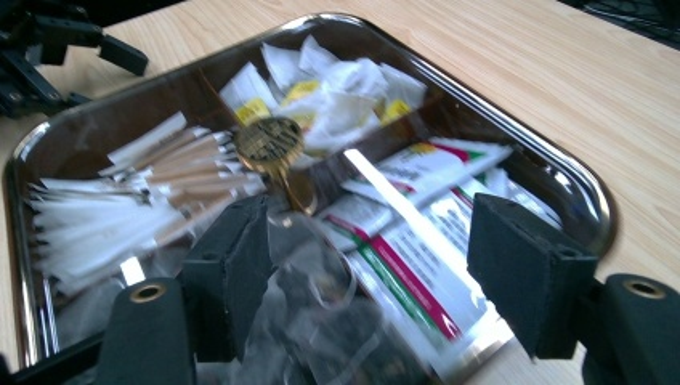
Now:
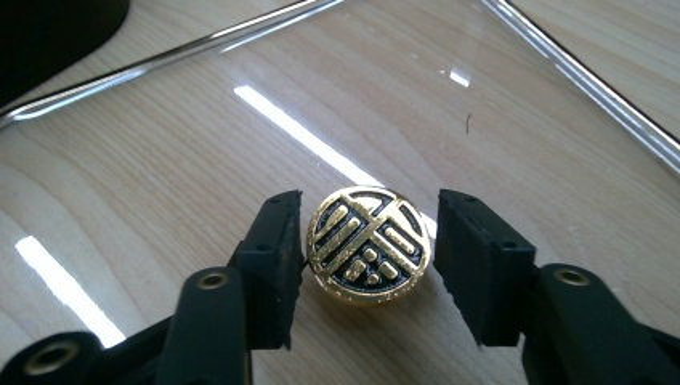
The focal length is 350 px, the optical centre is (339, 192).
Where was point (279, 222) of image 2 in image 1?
on the gripper
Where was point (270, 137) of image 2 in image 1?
out of view
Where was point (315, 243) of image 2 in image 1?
moved
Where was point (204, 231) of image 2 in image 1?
out of view
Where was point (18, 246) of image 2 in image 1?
out of view
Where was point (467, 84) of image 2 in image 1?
out of view
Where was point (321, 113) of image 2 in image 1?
out of view
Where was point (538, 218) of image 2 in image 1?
out of view
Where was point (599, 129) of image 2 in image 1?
out of view
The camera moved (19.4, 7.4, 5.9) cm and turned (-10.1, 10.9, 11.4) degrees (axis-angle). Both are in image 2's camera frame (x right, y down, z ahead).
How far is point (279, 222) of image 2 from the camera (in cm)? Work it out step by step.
In image 1: it moves with the camera, so can't triangulate
Depth ≈ 8.0 cm
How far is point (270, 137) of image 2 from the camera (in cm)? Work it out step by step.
In image 1: out of view, so can't triangulate
Depth ≈ 14.1 cm
